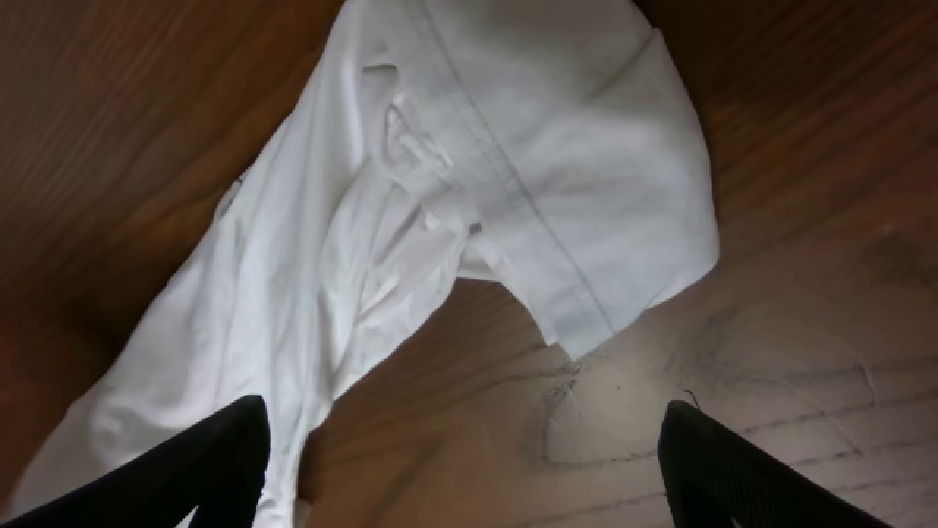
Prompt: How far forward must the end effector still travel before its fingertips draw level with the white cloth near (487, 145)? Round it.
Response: 0.12 metres

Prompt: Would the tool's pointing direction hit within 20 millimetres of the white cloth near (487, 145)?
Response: no

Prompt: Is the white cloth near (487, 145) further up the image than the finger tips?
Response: yes

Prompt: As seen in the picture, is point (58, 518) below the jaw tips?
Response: yes

